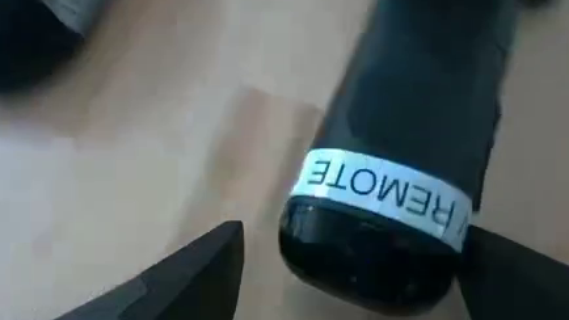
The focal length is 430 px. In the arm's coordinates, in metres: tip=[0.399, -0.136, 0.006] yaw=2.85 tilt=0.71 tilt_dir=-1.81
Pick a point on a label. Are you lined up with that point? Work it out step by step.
Label: at (349, 177)
Where the gripper would land if lowered straight down: (346, 241)
Offset right in the image ~ 0.000 m
Offset up in the image ~ 0.010 m
Image right, in the arm's axes = (cos(yaw), sin(yaw)) = (cos(2.85), sin(2.85)) = (-0.958, 0.287)
Image up, in the arm's axes = (-sin(yaw), cos(yaw)) = (-0.287, -0.958)
Move = offset right * image right + offset up * image up = 0.000 * (-0.958, 0.287) + 0.010 * (-0.287, -0.958) = (-0.003, -0.010) m
Goal = tip + move = (0.399, -0.136) + (-0.003, -0.010) = (0.396, -0.146) m
Distance to move = sqrt((-0.003)**2 + (-0.010)**2) = 0.010 m
Lined up (within 0.02 m)? 0.010 < 0.02, so yes
